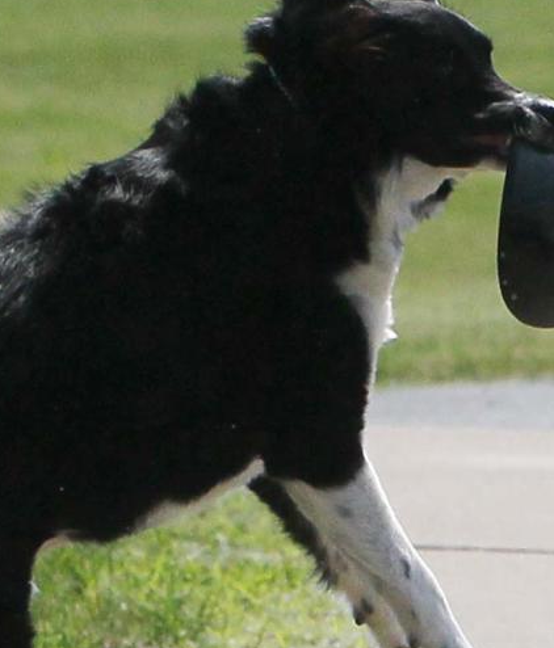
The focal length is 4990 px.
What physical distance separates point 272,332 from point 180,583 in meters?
5.08

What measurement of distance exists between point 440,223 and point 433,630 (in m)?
20.9

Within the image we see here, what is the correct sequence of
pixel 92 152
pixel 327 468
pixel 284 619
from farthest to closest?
1. pixel 92 152
2. pixel 284 619
3. pixel 327 468

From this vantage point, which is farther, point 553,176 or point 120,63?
point 120,63

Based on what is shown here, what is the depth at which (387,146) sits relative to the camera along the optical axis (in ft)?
28.7

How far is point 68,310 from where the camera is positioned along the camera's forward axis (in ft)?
27.3

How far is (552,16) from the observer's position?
43.9 metres

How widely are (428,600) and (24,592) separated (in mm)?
830

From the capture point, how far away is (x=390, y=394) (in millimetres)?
19252

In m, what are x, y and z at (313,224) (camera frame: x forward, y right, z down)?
(8.59, 0.06, -0.17)

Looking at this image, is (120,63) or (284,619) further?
(120,63)

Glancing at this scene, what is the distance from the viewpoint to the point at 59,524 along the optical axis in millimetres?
8214

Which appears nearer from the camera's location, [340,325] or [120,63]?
[340,325]

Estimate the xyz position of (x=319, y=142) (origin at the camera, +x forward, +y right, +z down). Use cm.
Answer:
(876, 7, -32)

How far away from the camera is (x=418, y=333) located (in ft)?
72.3

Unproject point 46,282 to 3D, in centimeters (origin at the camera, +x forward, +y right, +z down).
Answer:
(839, -39, -7)

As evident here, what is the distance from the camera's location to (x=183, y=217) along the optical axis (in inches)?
339

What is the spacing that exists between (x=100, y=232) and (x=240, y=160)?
0.32 m

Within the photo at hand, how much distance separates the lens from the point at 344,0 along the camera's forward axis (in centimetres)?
890

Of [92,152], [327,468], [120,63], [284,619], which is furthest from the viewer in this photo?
[120,63]

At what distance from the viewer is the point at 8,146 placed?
33.1 meters

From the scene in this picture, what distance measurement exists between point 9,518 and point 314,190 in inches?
37.1

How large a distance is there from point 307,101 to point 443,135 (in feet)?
0.89
